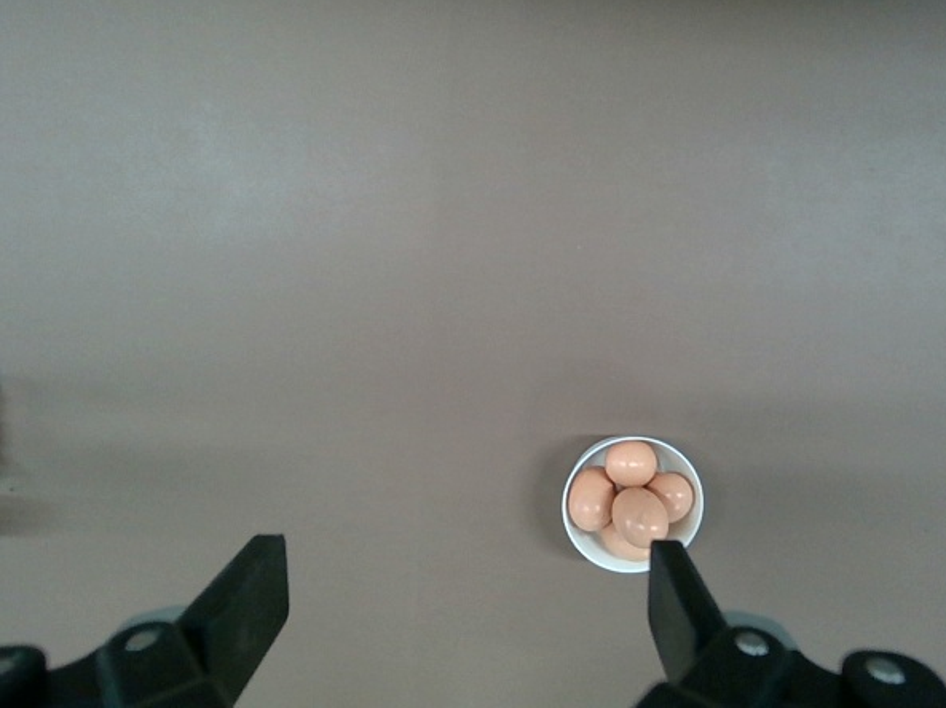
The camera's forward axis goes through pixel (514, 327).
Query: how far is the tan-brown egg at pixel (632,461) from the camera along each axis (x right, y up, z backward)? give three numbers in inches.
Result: (3.8, -4.3, -20.0)
